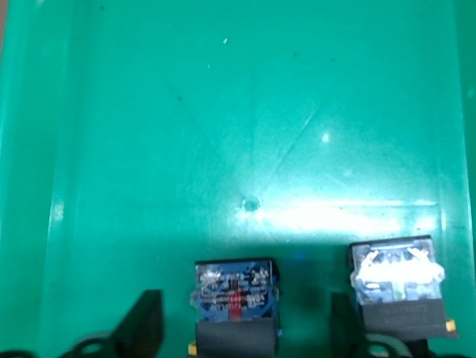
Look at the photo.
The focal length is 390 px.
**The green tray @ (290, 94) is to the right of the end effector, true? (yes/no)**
Yes

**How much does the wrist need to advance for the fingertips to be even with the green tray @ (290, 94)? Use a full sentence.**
The approach depth from the fingertips to the green tray @ (290, 94) is about 5.1 cm.

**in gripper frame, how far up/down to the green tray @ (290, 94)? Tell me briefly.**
Go 9.3 cm up.

